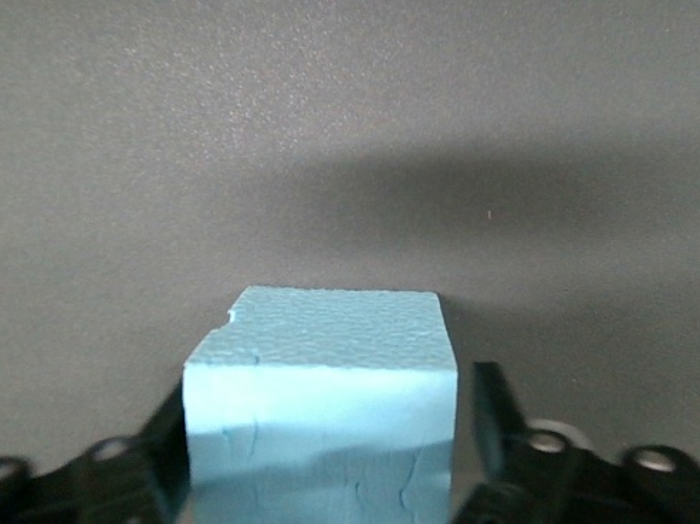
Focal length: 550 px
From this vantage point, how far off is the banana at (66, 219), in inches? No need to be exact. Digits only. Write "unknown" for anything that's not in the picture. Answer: unknown
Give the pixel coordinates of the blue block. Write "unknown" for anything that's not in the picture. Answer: (321, 409)
